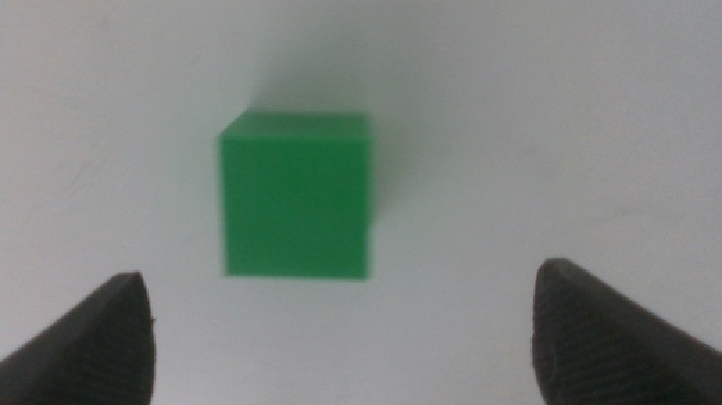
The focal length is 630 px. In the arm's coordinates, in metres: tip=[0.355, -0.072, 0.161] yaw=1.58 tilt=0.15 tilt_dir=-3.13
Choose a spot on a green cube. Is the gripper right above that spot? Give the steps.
Green cube: at (297, 196)
Spot straight below the gripper: (340, 196)
Error right in the picture: about -0.014 m
Error up in the picture: about 0.001 m
Picture right, in the arm's axes = (cos(yaw), sin(yaw)) = (cos(1.58), sin(1.58)) = (-0.009, 1.000)
Picture up, in the arm's axes = (-sin(yaw), cos(yaw)) = (-1.000, -0.009)
Move = error right * picture right + error up * picture up = -0.014 * (-0.009, 1.000) + 0.001 * (-1.000, -0.009) = (-0.001, -0.014) m
Target = tip + move = (0.355, -0.072) + (-0.001, -0.014) = (0.354, -0.086) m
Length of the move = sqrt((-0.001)^2 + (-0.014)^2) = 0.014 m
Lined up (within 0.02 m)? 0.014 < 0.02, so yes
